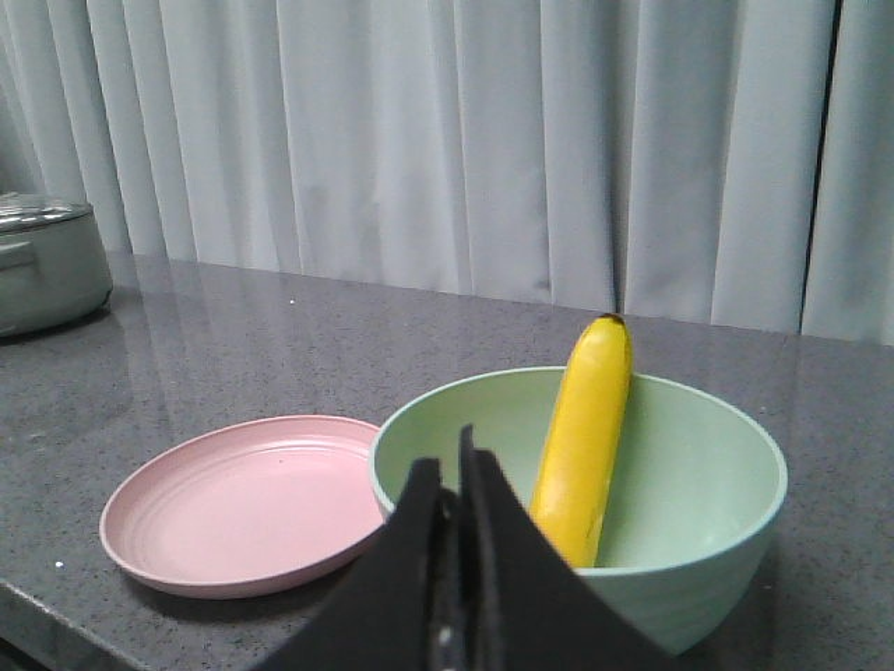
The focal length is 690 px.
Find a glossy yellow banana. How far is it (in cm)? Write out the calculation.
Location: (566, 509)
Opposite edges: (548, 431), (617, 445)
Apparent size = sqrt((617 - 548)^2 + (445 - 431)^2) = 70 px
Real size: about 3.9 cm
Distance = focal length * real size / apparent size = 690 * 3.9 / 70 = 38.4 cm
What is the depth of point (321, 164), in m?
1.012
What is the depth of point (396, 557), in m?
0.082
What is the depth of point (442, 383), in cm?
66.7
